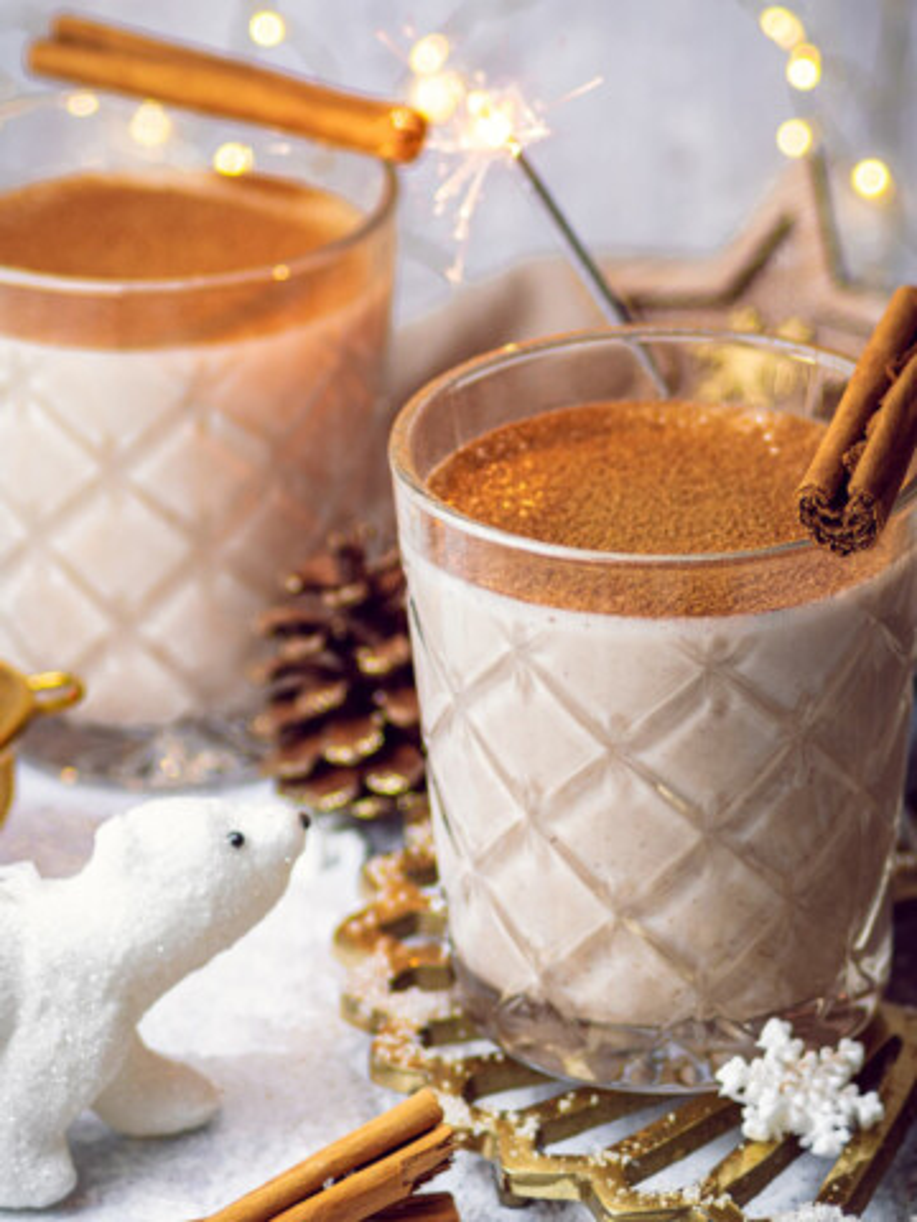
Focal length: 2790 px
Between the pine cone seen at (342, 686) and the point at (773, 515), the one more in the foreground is the point at (773, 515).
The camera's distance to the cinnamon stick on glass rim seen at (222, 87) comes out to 0.55 m.
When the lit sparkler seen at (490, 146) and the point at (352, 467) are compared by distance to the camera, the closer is the lit sparkler seen at (490, 146).
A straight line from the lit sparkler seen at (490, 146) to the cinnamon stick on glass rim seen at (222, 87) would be 0.09 m long.
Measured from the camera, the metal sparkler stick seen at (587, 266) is 0.49 m away.
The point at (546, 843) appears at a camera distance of 0.45 m.
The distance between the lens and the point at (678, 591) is 0.42 m.
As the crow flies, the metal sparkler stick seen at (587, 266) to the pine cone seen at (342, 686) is 0.10 m.
